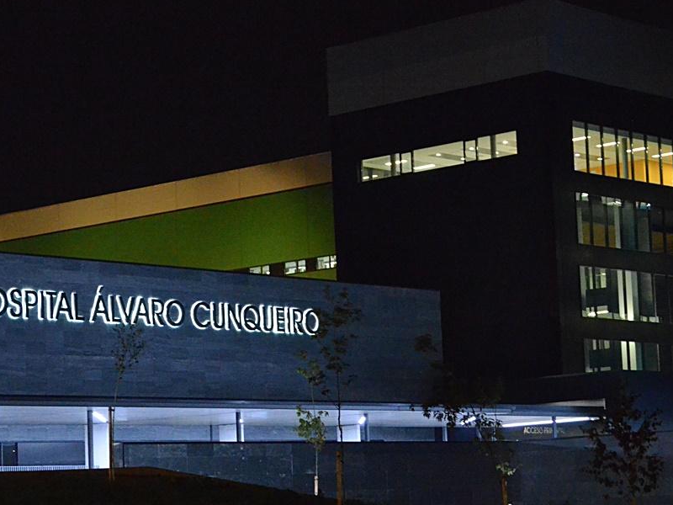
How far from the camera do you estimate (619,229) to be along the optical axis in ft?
259

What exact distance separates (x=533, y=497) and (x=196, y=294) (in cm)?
1500

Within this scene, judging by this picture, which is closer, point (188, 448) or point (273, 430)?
point (188, 448)

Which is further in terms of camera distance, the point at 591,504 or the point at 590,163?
the point at 590,163

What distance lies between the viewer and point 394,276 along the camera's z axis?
79260mm

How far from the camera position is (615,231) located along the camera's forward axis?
78.7 metres

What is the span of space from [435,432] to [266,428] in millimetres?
8723

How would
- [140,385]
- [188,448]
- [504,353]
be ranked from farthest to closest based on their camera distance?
[504,353] > [140,385] > [188,448]

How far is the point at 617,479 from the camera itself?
54.7m

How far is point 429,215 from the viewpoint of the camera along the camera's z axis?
78.1 metres

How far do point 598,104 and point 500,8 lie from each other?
22.8ft

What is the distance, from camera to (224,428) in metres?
64.8

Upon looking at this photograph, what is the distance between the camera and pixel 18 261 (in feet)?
184

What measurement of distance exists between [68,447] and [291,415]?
8.92 m

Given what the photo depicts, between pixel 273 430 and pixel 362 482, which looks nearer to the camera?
pixel 362 482

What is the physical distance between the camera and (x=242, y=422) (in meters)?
62.9

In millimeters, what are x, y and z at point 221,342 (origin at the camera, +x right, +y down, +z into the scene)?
(-4465, 3486, 61875)

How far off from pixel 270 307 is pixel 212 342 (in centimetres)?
319

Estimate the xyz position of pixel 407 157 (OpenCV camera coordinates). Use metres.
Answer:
(3.55, -4.73, 79.39)

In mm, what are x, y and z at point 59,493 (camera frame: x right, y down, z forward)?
(-7107, 6182, 40823)

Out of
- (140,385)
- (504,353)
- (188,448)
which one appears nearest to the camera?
(188,448)

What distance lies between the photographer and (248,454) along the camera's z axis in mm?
50858

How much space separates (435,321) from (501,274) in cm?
595
